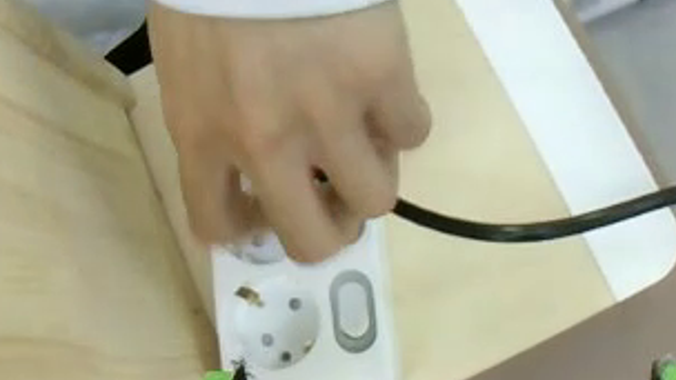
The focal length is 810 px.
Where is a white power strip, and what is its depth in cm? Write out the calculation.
Pixel: (307, 332)
Endpoints: (219, 333), (389, 314)
Size in the image = √((389 - 219)² + (333 - 314)²) = 171 px
Real size ≈ 7.0 cm
Distance = focal length × real size / size in the image = 810 × 7.0 / 171 = 33.2 cm
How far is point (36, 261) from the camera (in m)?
0.22
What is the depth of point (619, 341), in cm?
38.9
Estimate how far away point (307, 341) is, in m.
0.31
